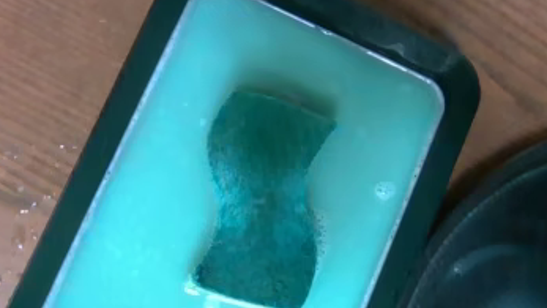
How far is point <51, 86> from me, looking through this camera? No need to be exact. 12 inches
Need the farther of point <246, 188> and point <402, 3> from the camera. Point <402, 3>
What's the distance to point <104, 281> from the camera position? No need to be exact. 12 inches
Guess how far point <486, 184> is from the lens. No need to be exact. 13 inches
What distance is point <427, 244> from the camera at? No need to be exact. 12 inches
Estimate the true distance between point <104, 281> and point <51, 86>. No need to be exact. 5 inches
Give me the depth of point <150, 299>. No need to be exact. 12 inches
